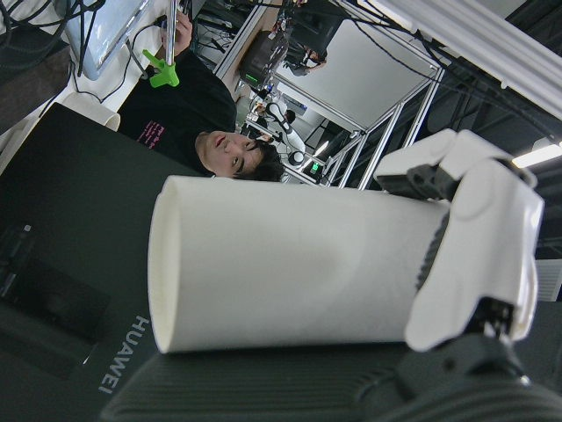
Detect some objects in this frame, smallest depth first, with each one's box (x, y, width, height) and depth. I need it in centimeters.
1. white cylinder: [148, 176, 300, 177], 10.0 cm
2. green plastic clamp: [142, 49, 37, 39], 104.5 cm

